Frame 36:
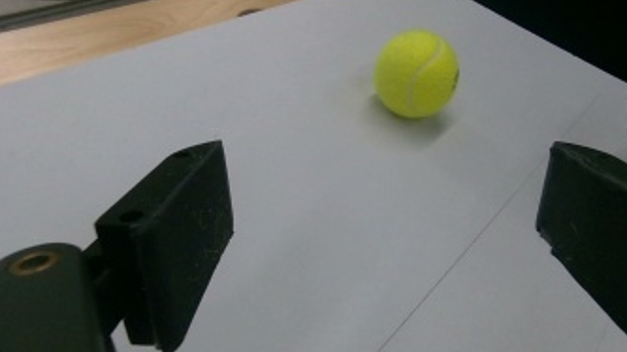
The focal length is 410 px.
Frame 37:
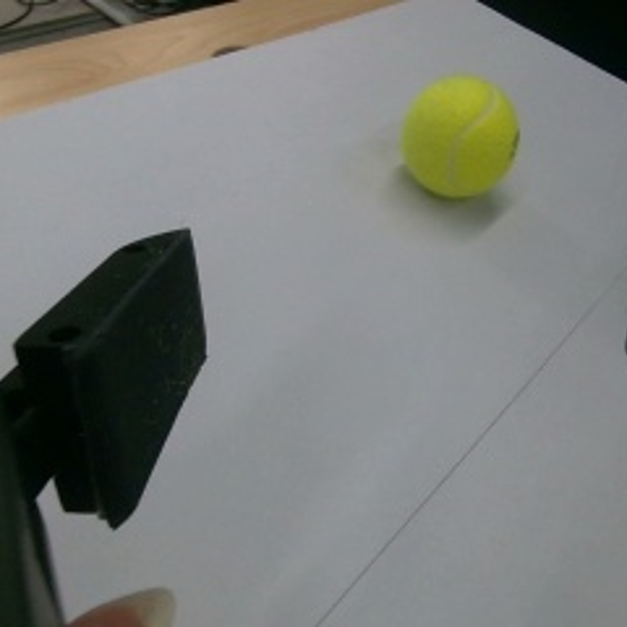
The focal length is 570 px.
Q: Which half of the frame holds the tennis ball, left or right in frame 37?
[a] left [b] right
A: [b] right
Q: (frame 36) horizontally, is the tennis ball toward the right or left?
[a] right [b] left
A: [a] right
